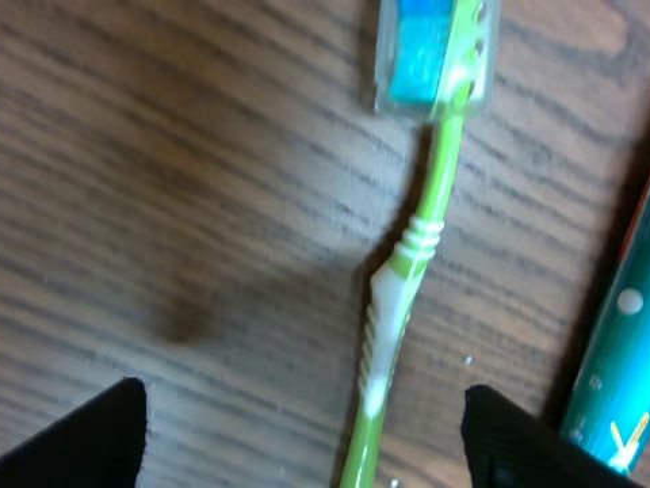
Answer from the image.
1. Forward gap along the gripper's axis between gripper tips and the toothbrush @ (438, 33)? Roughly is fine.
3 centimeters
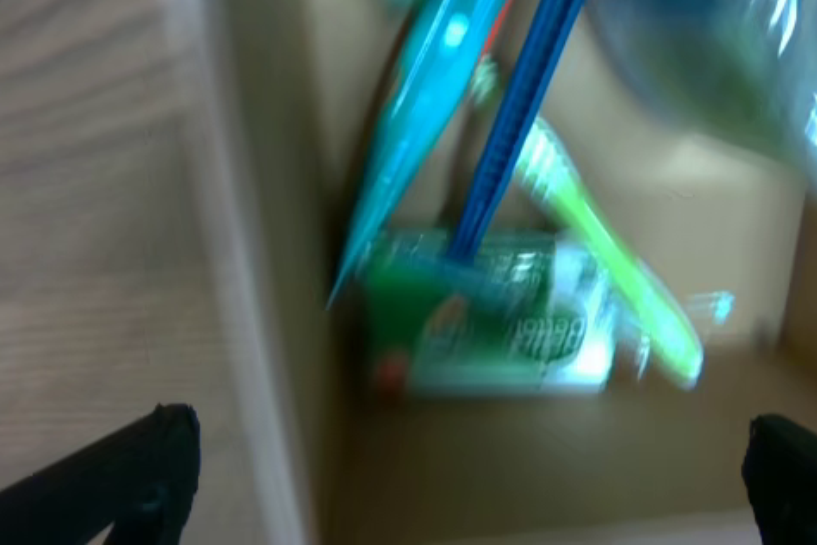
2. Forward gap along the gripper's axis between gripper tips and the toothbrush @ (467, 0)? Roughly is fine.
10 centimeters
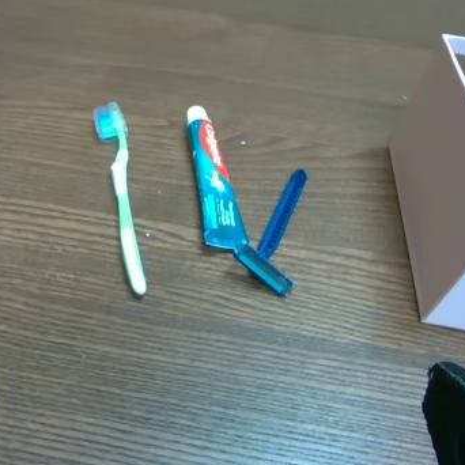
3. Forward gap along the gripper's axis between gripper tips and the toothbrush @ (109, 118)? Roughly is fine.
30 centimeters
